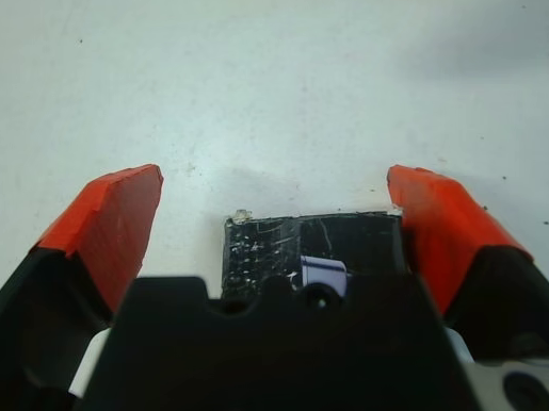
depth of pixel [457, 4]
135 mm
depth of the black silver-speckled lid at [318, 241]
103 mm
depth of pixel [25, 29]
210 mm
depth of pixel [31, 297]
65 mm
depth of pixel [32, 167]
172 mm
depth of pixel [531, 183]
110 mm
